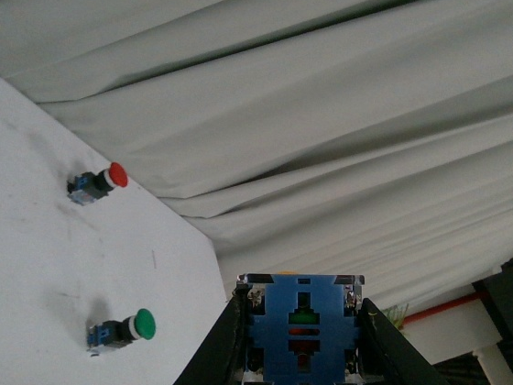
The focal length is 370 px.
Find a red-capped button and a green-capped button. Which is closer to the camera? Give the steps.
Red-capped button: pixel (117, 173), depth ~ 49.9 cm
Green-capped button: pixel (144, 321), depth ~ 43.1 cm
Depths: 43.1 < 49.9
Answer: green-capped button
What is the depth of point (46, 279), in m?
0.405
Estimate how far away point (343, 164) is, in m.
0.774
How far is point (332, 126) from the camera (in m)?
0.670
